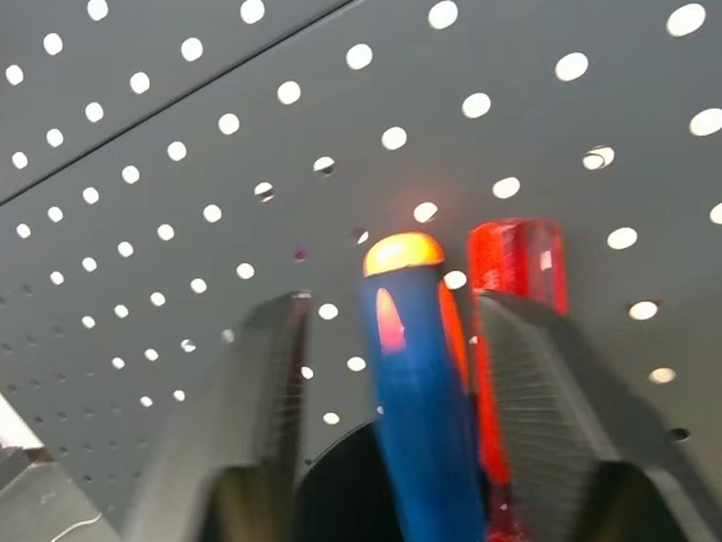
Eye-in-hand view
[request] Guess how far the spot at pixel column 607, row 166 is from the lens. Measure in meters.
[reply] 0.133 m
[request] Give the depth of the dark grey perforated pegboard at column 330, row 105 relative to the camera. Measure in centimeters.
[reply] 14.9 cm
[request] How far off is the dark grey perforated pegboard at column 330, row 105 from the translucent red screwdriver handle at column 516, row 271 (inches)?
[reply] 2.9 in
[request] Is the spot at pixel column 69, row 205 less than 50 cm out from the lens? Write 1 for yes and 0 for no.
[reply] 1
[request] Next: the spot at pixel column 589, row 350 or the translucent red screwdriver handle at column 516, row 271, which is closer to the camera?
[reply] the spot at pixel column 589, row 350
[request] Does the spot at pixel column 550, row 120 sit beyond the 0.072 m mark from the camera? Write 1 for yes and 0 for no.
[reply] 1
